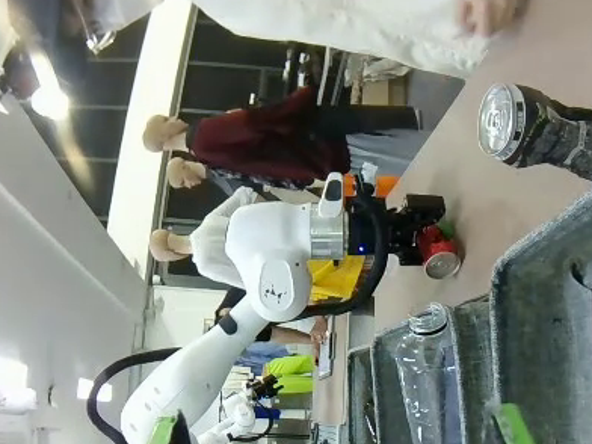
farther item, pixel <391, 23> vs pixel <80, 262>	Pixel <80, 262>
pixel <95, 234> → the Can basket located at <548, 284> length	4.30 metres
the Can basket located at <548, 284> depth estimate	0.44 metres
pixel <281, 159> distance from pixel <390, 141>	0.51 metres
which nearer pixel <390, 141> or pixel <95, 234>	Pixel <390, 141>
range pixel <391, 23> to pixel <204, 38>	5.51 metres
